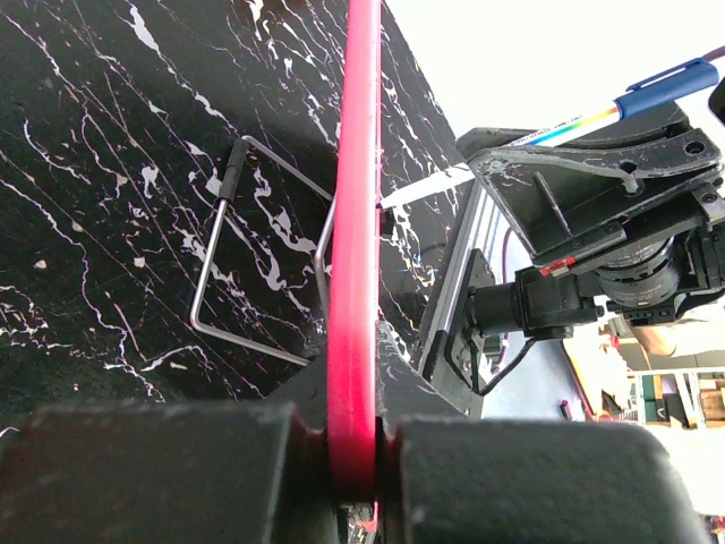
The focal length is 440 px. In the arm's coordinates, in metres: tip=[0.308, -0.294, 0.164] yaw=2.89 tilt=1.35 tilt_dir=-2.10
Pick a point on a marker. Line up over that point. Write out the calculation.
Marker: pixel (696, 74)
Going straight down, the gripper lands at: (141, 371)
Offset right in the picture ~ 0.101 m
Offset up in the picture ~ 0.122 m
Picture right, in the arm's axes = (cos(yaw), sin(yaw)) = (cos(2.89), sin(2.89)) = (-0.969, 0.249)
Picture up, in the arm's axes = (-sin(yaw), cos(yaw)) = (-0.249, -0.969)
Move = offset right * picture right + offset up * picture up = 0.101 * (-0.969, 0.249) + 0.122 * (-0.249, -0.969) = (-0.128, -0.093) m
New position = tip + move = (0.308, -0.294) + (-0.128, -0.093) = (0.180, -0.387) m
Length of the move = sqrt((-0.128)**2 + (-0.093)**2) = 0.158 m
Lined up before moving (within 0.02 m)? 0.158 >= 0.02, so no
